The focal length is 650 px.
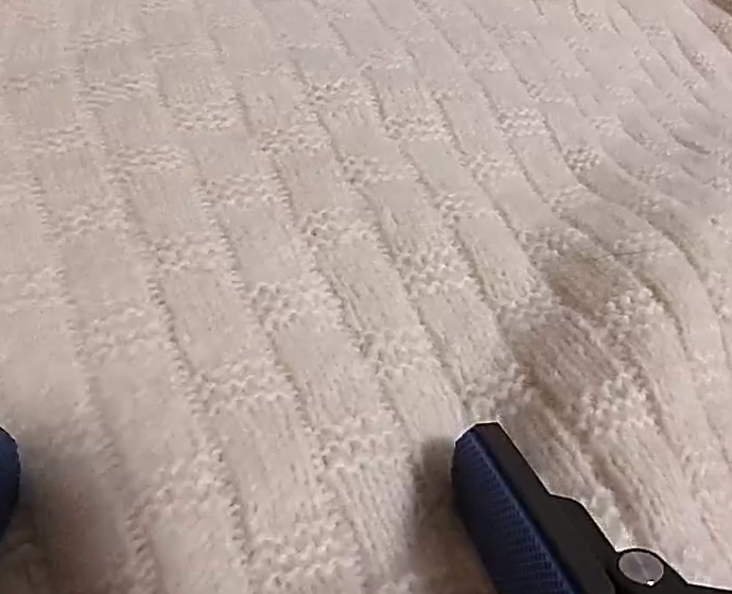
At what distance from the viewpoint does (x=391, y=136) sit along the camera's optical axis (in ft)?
0.614

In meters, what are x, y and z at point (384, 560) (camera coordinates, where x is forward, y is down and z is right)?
(0.113, 0.048, 0.005)

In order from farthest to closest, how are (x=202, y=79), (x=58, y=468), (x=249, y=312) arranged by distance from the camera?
(x=202, y=79) > (x=249, y=312) > (x=58, y=468)

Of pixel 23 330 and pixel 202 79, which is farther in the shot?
pixel 202 79

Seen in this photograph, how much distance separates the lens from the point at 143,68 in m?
0.189

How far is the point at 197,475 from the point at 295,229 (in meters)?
0.067

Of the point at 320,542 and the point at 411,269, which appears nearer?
the point at 320,542

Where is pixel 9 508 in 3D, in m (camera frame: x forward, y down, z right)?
(0.101, 0.039, -0.062)

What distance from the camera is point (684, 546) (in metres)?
0.118

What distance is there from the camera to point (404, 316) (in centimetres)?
14.8

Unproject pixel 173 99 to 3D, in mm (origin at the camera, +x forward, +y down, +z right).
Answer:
(182, -59, -56)

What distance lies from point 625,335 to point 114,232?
0.122 meters

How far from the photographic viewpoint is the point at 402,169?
178 millimetres

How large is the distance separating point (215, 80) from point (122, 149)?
0.041 metres

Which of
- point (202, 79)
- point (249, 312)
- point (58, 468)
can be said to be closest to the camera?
point (58, 468)

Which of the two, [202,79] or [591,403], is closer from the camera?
[591,403]

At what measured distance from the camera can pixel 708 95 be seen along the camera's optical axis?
0.242 meters

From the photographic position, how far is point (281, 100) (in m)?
0.188

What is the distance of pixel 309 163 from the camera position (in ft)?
0.571

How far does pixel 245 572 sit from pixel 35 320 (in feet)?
0.232

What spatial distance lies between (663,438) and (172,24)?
19.5 centimetres

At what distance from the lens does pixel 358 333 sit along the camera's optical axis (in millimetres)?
143

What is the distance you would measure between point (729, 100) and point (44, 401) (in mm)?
274
